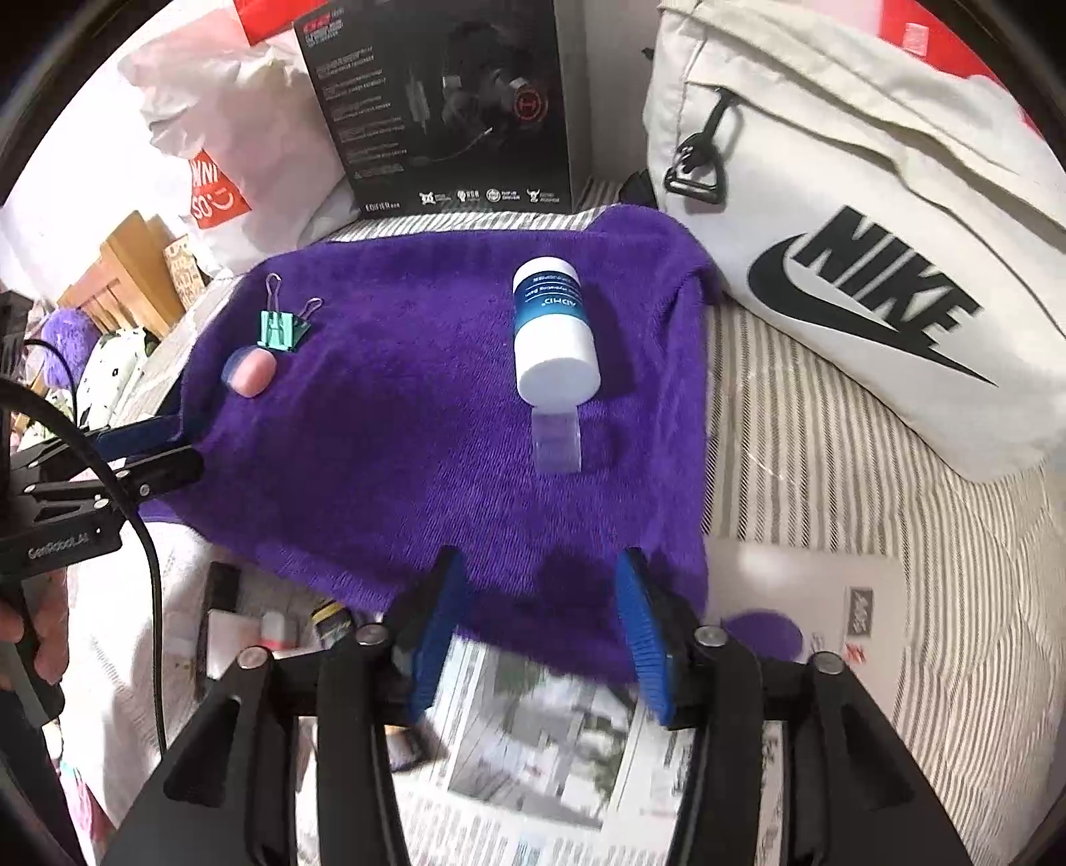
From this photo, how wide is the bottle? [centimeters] ~3.4 cm
